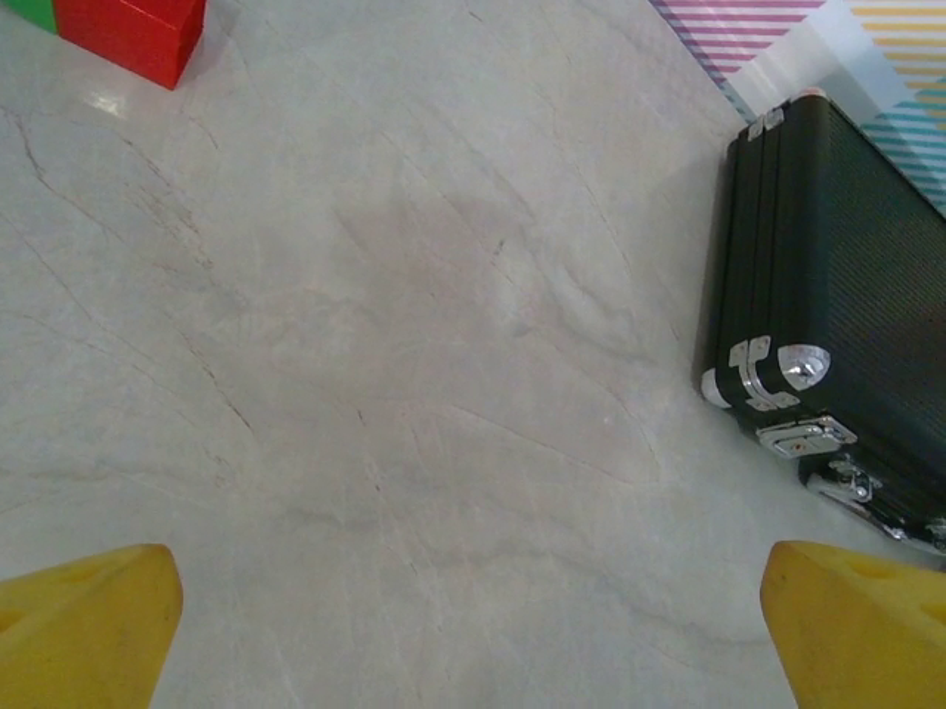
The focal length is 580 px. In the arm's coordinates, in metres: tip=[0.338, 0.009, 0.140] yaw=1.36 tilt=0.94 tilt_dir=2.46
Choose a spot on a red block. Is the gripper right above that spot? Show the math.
Red block: pixel (150, 37)
Where the gripper would land: (274, 572)
Error right in the image ≈ -0.066 m
Error up in the image ≈ 0.172 m
Image right, in the arm's axes = (cos(yaw), sin(yaw)) = (cos(1.36), sin(1.36)) = (0.209, 0.978)
Image up, in the arm's axes = (-sin(yaw), cos(yaw)) = (-0.978, 0.209)
Move = error right · image right + error up · image up = -0.066 · (0.209, 0.978) + 0.172 · (-0.978, 0.209) = (-0.182, -0.029) m
Goal = tip + move = (0.338, 0.009) + (-0.182, -0.029) = (0.156, -0.020) m
Distance to move = √((-0.182)² + (-0.029)²) = 0.184 m
Lined up (within 0.02 m)? 0.184 ≥ 0.02, so no
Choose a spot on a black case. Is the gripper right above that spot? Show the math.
Black case: pixel (825, 355)
Where the gripper would land: (274, 572)
Error right in the image ≈ 0.214 m
Error up in the image ≈ 0.090 m
Image right, in the arm's axes = (cos(yaw), sin(yaw)) = (cos(1.36), sin(1.36)) = (0.209, 0.978)
Image up, in the arm's axes = (-sin(yaw), cos(yaw)) = (-0.978, 0.209)
Move = error right · image right + error up · image up = 0.214 · (0.209, 0.978) + 0.090 · (-0.978, 0.209) = (-0.043, 0.228) m
Goal = tip + move = (0.338, 0.009) + (-0.043, 0.228) = (0.295, 0.237) m
Distance to move = √((-0.043)² + 0.228²) = 0.232 m
Lined up (within 0.02 m)? 0.232 ≥ 0.02, so no
